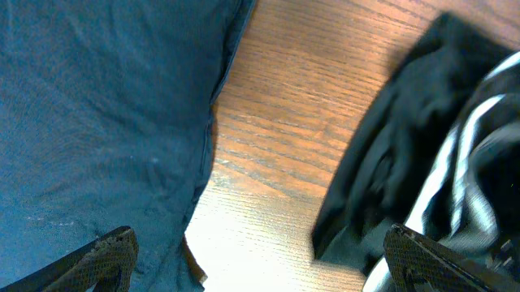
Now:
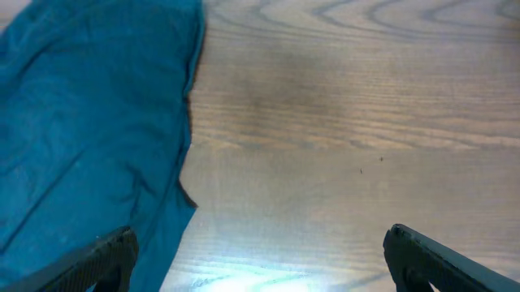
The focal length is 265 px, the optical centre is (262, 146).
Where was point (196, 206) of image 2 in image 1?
[203, 278]
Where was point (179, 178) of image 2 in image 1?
[184, 237]
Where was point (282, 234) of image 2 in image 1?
out of view
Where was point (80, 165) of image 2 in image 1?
[2, 230]
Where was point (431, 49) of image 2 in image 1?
out of view
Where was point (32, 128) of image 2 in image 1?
out of view
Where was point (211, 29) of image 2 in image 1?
out of view
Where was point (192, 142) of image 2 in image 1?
[211, 175]
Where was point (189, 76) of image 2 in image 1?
[227, 65]
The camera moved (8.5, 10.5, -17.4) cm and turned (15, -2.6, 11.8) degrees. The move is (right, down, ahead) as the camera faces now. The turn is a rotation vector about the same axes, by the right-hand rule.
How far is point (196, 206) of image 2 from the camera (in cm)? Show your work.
Match in image 1: (203, 278)
Lens distortion: small
Corrected for the turn = (203, 278) rotated by (-15, 2.6, -11.8) degrees = (247, 389)
Parallax in y = 389 - 206 = 183 px
Pixels from centre = 389 - 146 = 243 px
Depth = (focal length · move down - pixels from centre · move ahead) / parallax = (265 · 10.5 - 243 · (-17.4)) / 183 = (2782.5 - (-4228.2)) / 183 = 7010.7 / 183 = 38.3 cm
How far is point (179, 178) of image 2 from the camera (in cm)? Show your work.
Match in image 1: (184, 237)
Lens distortion: small
Corrected for the turn = (184, 237) rotated by (-15, 2.6, -11.8) degrees = (217, 338)
Parallax in y = 338 - 178 = 160 px
Pixels from centre = 338 - 146 = 192 px
Depth = (focal length · move down - pixels from centre · move ahead) / parallax = (265 · 10.5 - 192 · (-17.4)) / 160 = (2782.5 - (-3340.8)) / 160 = 6123.3 / 160 = 38.3 cm
